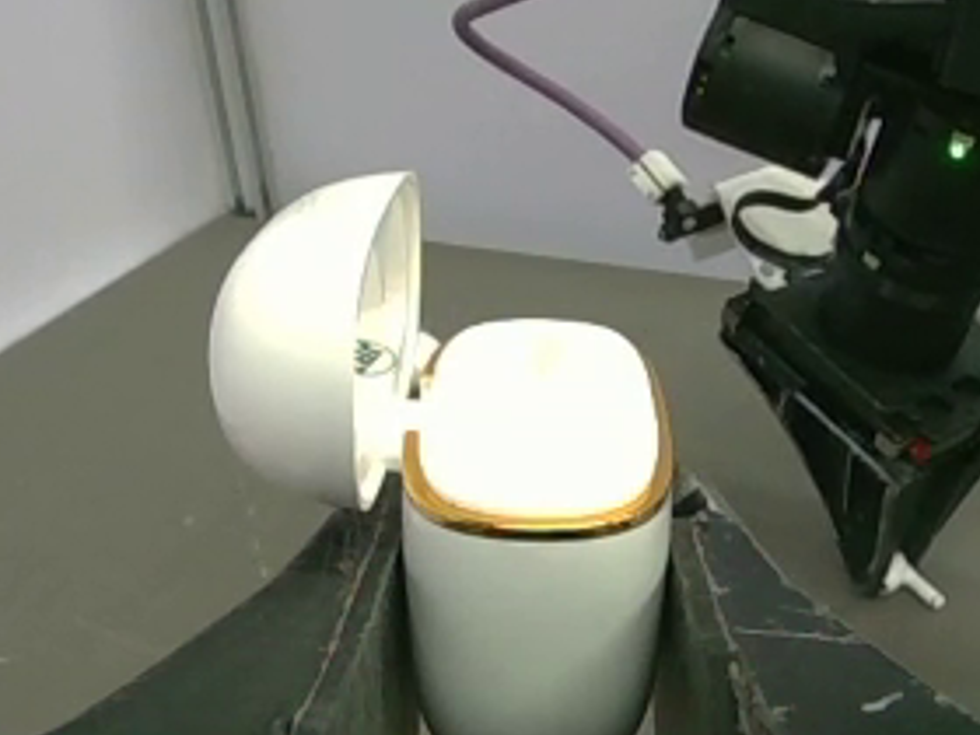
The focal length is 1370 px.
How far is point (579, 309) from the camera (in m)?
0.811
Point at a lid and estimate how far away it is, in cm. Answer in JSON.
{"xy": [313, 341], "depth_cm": 11.9}
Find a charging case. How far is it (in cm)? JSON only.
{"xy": [523, 428], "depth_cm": 11.8}
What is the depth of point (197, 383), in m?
0.766
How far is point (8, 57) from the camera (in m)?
0.835
